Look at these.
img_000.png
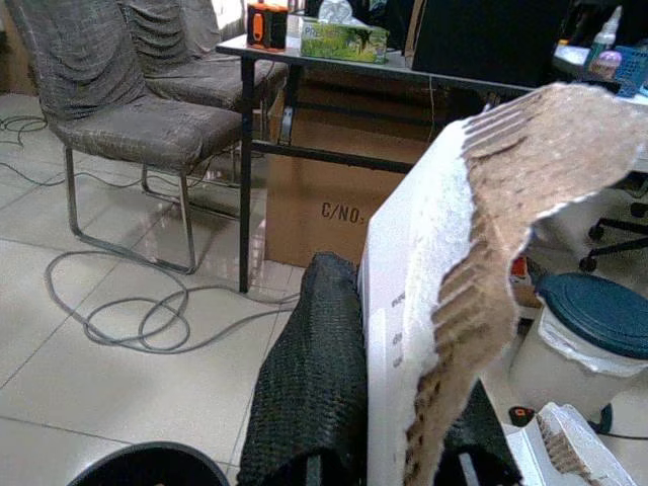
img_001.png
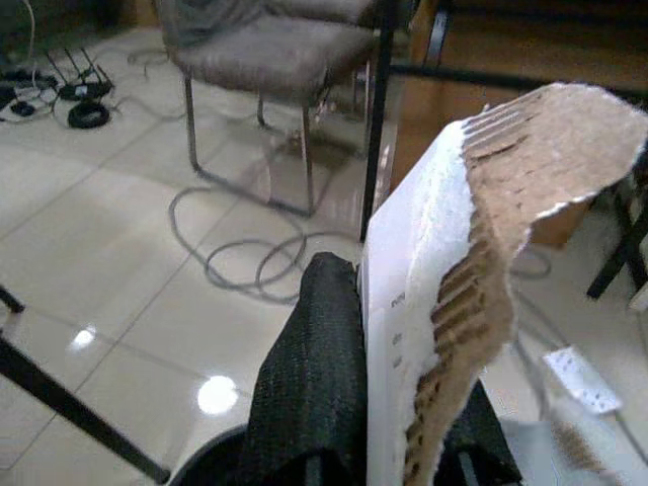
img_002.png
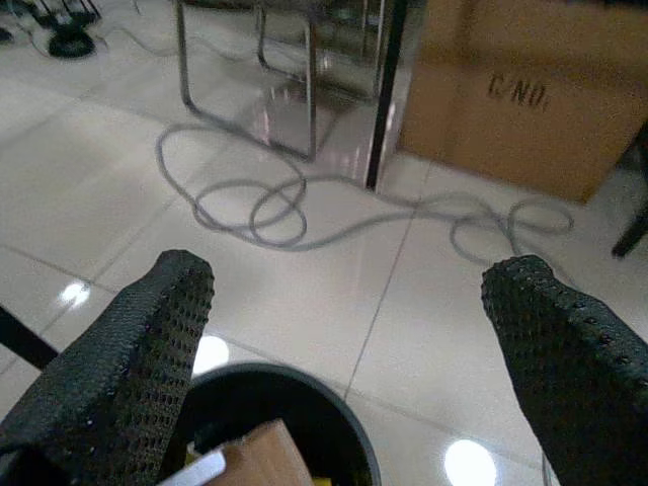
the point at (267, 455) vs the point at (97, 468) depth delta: 0.388 m
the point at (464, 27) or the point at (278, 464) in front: the point at (278, 464)
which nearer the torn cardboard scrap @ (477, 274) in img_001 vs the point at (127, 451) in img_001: the torn cardboard scrap @ (477, 274) in img_001
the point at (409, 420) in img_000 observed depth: 0.060 m
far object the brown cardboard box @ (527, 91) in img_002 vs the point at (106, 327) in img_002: the brown cardboard box @ (527, 91) in img_002
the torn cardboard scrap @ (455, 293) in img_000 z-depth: 0.060 m
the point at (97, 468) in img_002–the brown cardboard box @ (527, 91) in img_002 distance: 1.002 m
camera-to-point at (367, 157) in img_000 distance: 1.008 m
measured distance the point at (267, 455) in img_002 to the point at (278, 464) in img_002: 0.016 m
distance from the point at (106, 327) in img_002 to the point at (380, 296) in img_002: 0.771 m
